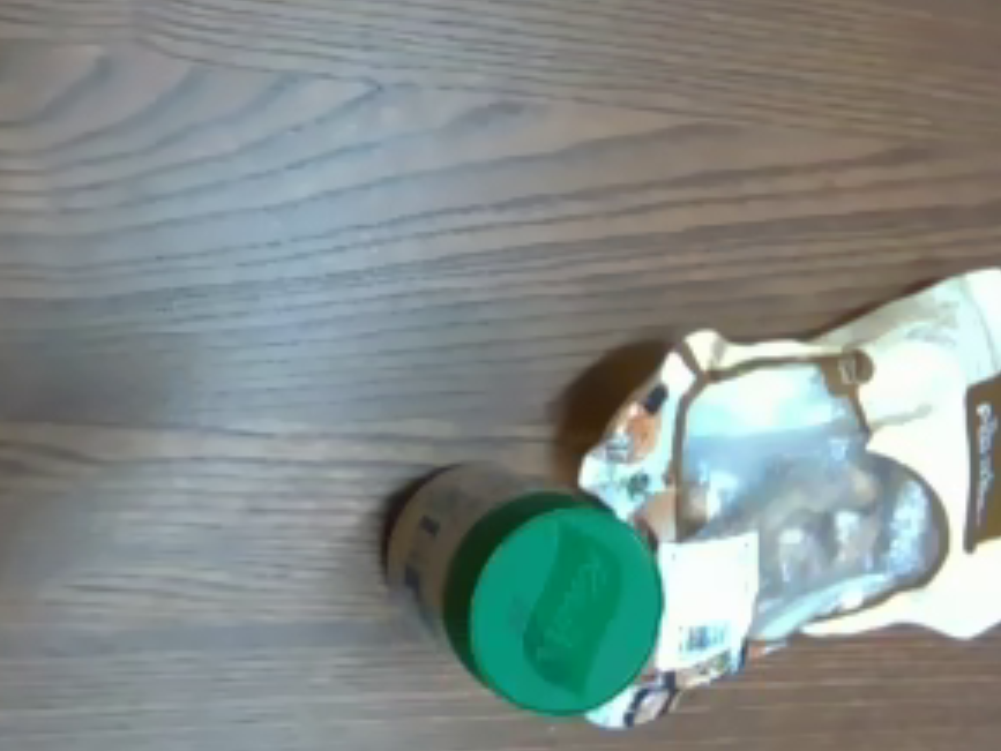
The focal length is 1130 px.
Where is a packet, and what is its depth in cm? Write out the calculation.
Position in the image: (812, 465)
Edge pixels: (763, 343), (826, 631)
Span in pixels = sqrt((826 - 763)^2 + (631 - 343)^2) = 295 px
Physical span ≈ 12.2 cm
Depth = focal length * physical span / span in pixels = 1130 * 12.2 / 295 = 46.7 cm
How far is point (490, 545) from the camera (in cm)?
33.6
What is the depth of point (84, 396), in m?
0.376
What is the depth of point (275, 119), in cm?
38.7
